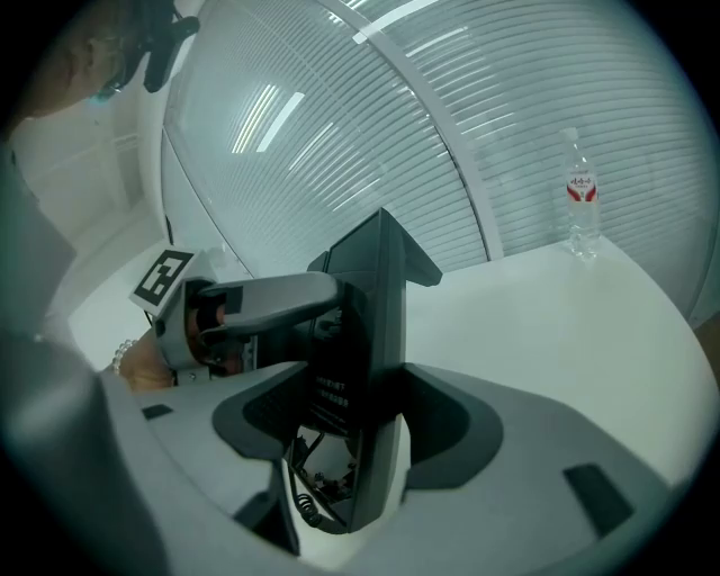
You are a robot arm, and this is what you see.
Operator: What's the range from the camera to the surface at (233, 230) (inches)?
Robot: about 29.9 in
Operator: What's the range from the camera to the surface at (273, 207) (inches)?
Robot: about 22.2 in
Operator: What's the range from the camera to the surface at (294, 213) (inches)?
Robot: about 21.5 in
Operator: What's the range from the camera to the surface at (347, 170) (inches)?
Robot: about 15.6 in
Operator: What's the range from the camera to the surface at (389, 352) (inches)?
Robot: about 3.9 in
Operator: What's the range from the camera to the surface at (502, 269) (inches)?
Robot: about 13.0 in
